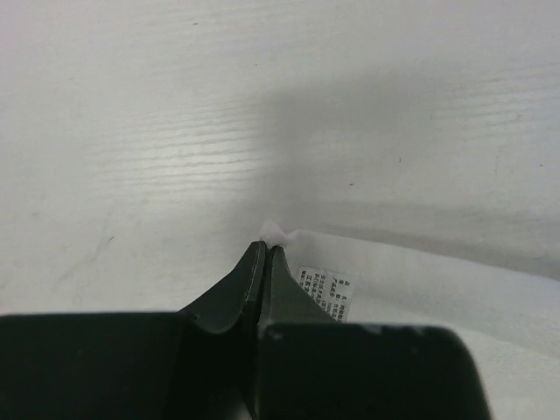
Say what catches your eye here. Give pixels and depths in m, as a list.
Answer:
- printed label (325, 291): 0.183 m

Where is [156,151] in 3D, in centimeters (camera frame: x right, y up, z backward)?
(-6.1, 3.1, -17.3)

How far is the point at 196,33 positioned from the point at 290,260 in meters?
0.120

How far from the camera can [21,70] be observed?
6.54 inches

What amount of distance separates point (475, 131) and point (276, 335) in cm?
17.9

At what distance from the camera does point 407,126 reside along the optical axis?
171 mm

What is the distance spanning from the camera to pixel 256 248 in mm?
137

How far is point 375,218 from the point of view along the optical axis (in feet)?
0.588

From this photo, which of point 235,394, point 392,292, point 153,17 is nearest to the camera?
point 235,394

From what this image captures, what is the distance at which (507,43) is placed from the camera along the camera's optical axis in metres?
0.163

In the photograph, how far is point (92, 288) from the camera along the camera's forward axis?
0.186 meters

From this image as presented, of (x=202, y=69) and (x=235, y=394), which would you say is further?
(x=202, y=69)

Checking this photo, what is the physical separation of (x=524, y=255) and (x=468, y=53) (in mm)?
109

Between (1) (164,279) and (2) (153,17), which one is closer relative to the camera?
(2) (153,17)

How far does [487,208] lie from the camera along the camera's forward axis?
7.02 inches

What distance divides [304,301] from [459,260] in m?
0.131

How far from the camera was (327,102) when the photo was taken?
0.553 feet

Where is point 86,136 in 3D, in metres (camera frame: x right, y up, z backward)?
(-0.097, 0.039, -0.172)
